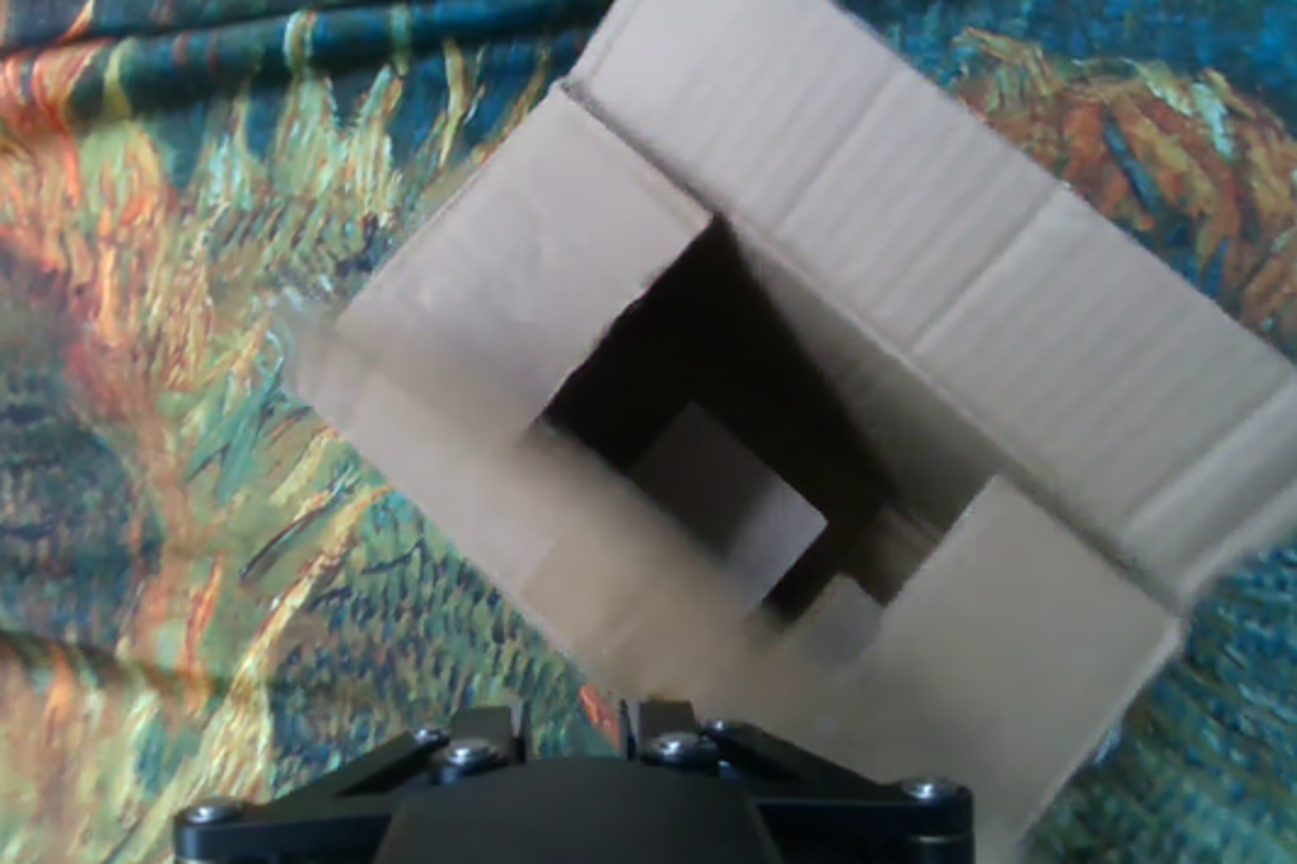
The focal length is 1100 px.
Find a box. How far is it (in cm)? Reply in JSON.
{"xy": [740, 509], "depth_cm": 39.0}
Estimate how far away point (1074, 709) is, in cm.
24.9
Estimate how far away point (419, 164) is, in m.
0.436
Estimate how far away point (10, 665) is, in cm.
42.8
